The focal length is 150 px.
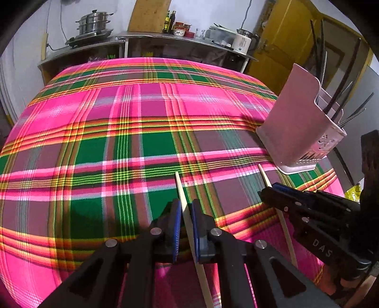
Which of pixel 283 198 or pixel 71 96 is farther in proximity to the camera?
pixel 71 96

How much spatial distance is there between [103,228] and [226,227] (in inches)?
4.38

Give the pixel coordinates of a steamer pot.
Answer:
(95, 24)

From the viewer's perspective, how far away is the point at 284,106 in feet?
0.537

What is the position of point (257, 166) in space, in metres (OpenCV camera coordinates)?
(0.092, 0.001, 0.177)

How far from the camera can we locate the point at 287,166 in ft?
0.589

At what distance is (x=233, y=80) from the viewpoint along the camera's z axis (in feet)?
1.226

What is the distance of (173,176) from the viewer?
143mm

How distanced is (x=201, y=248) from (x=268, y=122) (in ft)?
0.704

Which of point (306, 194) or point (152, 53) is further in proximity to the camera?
point (152, 53)

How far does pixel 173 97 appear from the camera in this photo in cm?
22.4

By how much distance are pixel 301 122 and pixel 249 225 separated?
0.475ft

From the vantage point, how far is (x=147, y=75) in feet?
0.850

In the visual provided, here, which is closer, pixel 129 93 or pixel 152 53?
pixel 129 93

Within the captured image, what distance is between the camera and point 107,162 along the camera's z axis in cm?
13.3

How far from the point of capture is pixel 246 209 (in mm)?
139

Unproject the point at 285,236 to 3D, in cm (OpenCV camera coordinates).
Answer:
(11.5, 8.4, 12.7)

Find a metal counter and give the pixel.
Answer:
(154, 34)

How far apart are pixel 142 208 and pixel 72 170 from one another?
0.089m
